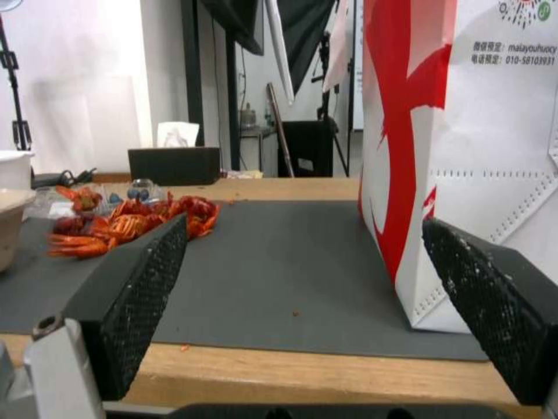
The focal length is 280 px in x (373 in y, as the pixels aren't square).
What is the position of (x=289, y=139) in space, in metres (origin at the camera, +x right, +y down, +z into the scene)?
(0.097, -0.513, 2.795)

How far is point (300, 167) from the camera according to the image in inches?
108.94

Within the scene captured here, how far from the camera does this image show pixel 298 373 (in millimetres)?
188

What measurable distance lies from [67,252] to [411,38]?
421mm

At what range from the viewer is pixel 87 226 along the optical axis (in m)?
0.417

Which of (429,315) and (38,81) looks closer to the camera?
(429,315)

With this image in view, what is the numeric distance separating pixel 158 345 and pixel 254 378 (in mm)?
84

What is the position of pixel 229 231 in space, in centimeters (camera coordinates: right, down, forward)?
(-7.8, 2.6, 44.1)

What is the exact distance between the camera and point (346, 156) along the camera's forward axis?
2622 mm

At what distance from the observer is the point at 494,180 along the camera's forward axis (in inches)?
7.63

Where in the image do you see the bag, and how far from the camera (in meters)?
(465, 145), 0.193 meters

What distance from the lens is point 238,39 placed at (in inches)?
50.93

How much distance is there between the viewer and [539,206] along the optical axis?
192mm

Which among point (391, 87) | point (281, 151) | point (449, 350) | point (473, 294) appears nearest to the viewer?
point (473, 294)

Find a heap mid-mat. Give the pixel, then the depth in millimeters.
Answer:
(133, 224), 401 millimeters

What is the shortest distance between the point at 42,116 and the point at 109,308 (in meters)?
1.107

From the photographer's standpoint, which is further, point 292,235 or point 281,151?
point 281,151

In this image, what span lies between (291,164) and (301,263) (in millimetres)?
2502

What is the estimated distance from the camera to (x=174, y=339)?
0.224m
